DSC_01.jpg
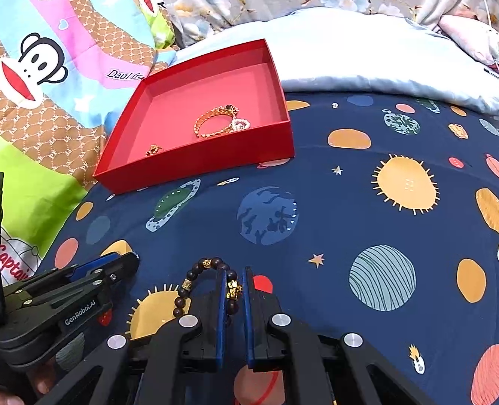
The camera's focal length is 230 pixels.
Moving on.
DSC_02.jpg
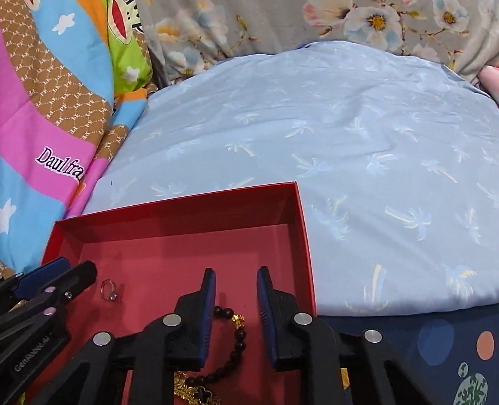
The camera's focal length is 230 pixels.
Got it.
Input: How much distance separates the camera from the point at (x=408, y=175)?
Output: 21.8 cm
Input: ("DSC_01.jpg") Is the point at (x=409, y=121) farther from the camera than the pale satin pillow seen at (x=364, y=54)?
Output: No
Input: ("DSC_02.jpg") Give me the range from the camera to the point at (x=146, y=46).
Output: 57.3 cm
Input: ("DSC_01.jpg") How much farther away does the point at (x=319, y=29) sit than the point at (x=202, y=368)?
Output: 55.7 cm
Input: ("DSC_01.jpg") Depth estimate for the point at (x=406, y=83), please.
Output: 26.6 cm
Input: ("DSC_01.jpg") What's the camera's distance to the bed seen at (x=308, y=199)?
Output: 19.1 cm
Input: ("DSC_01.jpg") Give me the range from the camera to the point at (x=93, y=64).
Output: 42.7 cm
